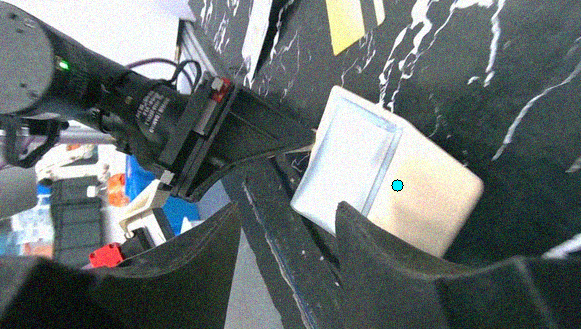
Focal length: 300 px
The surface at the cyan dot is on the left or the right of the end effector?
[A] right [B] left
[A]

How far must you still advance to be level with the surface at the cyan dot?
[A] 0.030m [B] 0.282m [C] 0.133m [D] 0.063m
[A]

